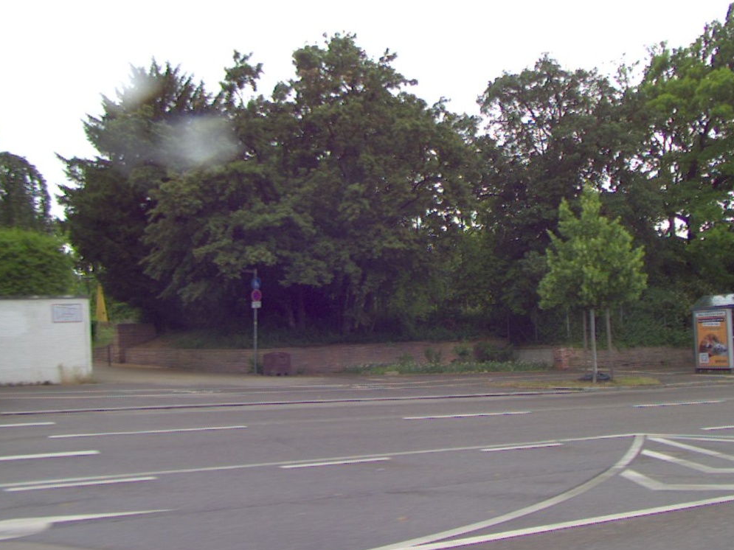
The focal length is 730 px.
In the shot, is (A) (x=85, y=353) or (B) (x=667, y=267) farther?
(B) (x=667, y=267)

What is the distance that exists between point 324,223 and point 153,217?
8.85 m

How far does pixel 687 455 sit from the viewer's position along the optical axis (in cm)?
891

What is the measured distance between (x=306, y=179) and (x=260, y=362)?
22.4ft

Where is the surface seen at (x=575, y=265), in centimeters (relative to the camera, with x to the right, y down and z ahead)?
(611, -26, 2177)

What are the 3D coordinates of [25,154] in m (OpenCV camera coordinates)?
(-10.96, -3.71, 23.11)

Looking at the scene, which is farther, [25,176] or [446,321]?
[446,321]

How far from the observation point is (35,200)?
2267 centimetres

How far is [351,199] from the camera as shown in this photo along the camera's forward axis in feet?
88.4

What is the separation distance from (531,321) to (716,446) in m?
23.3

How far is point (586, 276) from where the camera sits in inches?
837

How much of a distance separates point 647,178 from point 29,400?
28.0 meters

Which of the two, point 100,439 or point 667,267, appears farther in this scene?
point 667,267

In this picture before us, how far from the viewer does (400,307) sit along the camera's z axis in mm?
32220

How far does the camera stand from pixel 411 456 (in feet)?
27.4

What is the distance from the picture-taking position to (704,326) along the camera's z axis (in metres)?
26.7

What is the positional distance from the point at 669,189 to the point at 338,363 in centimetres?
1899

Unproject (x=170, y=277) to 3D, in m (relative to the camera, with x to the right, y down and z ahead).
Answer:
(-8.18, 0.10, 29.89)

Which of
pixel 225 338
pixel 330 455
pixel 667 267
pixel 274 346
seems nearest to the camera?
pixel 330 455

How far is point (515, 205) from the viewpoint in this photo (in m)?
32.4

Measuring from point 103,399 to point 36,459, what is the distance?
21.7 feet

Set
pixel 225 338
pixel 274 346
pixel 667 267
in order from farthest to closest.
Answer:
pixel 667 267
pixel 225 338
pixel 274 346

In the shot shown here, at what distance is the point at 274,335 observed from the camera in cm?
2819
